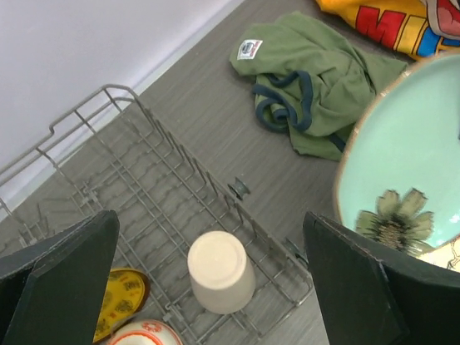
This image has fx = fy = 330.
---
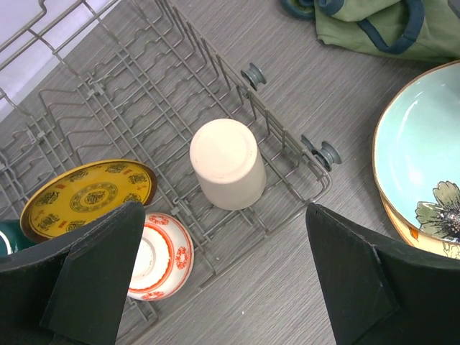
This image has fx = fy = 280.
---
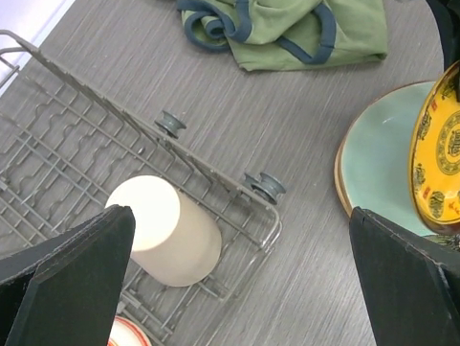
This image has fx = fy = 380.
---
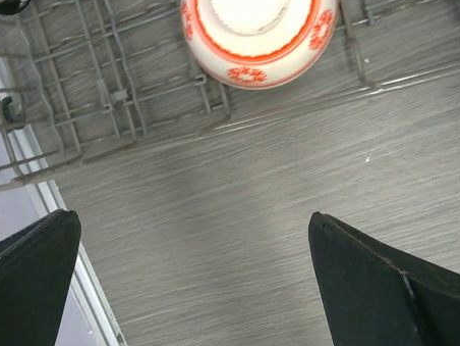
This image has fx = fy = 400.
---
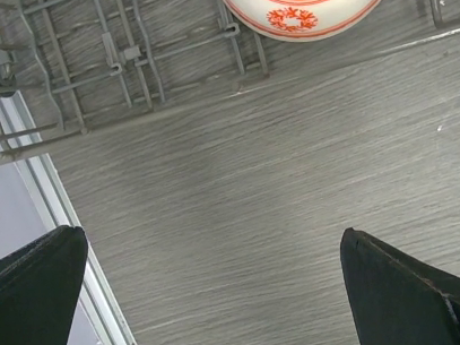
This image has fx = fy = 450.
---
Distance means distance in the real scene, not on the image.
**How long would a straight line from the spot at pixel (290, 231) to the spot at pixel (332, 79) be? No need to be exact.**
I'd say 106 millimetres.

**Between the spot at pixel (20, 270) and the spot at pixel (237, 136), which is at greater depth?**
the spot at pixel (237, 136)

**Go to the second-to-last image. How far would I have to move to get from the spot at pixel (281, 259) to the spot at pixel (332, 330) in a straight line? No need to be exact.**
I get 213 millimetres.

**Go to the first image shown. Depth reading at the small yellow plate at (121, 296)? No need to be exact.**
Maybe 421 millimetres.

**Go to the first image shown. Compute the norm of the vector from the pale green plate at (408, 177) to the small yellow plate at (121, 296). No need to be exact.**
Looks like 365 millimetres.

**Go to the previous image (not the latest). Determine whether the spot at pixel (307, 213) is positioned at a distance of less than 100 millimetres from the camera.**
no

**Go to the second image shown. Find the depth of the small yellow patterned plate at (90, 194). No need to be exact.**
Somewhere near 328 millimetres.

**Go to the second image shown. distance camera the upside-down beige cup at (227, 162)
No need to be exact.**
Depth: 245 millimetres.

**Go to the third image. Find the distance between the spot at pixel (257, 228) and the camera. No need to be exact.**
Around 406 millimetres.

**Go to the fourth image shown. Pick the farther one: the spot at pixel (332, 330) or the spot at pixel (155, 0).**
I'd go with the spot at pixel (155, 0).

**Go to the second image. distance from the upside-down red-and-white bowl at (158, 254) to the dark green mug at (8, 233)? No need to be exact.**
I'd say 174 millimetres.

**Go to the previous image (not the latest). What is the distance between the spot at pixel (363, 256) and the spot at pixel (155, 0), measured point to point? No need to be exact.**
The distance is about 278 millimetres.

